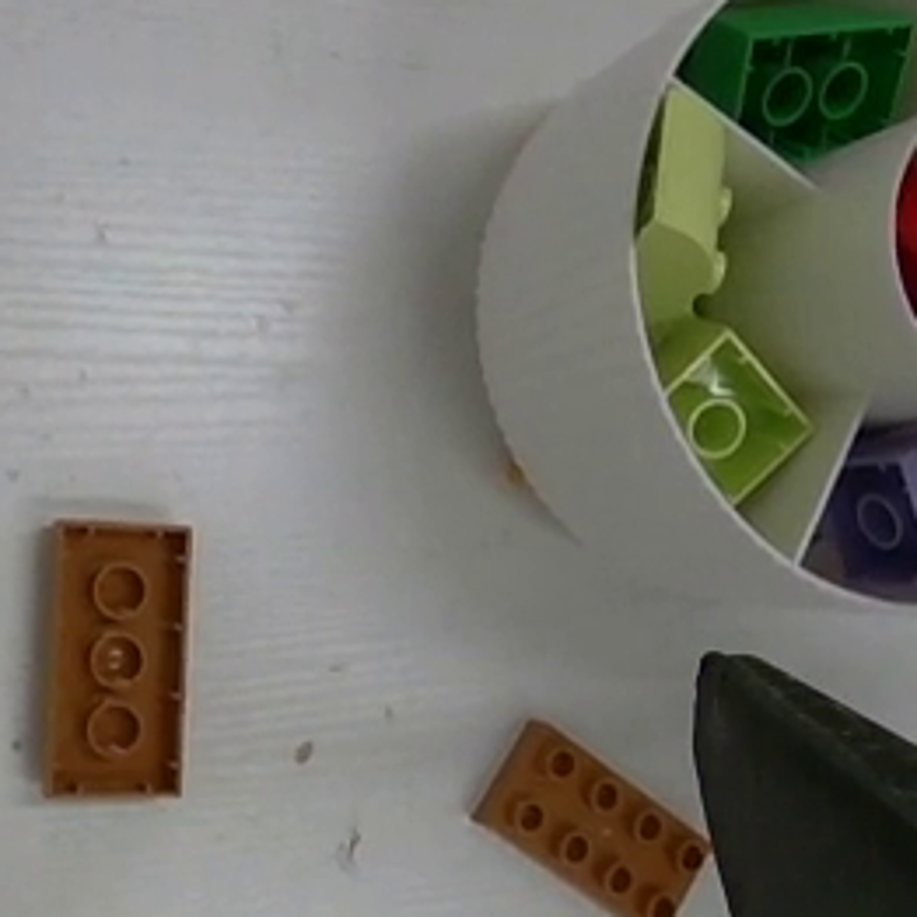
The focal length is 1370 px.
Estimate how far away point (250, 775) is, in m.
0.34
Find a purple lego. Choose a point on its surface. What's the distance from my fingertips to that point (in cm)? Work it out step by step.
Where the fingertips would meet: pixel (278, 687), depth ≈ 14.9 cm
Purple lego: pixel (908, 509), depth ≈ 30.5 cm
Ahead = object depth - fingertip depth = 30.5 - 14.9 = 15.6 cm
Right of the fingertips ≈ 13.5 cm
Down from the fingertips ≈ -2.3 cm
Distance = √(ahead² + right² + down²) = √(15.6² + 13.5² + (-2.3)²) = 20.8 cm
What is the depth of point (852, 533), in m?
0.32
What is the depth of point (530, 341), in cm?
31.1
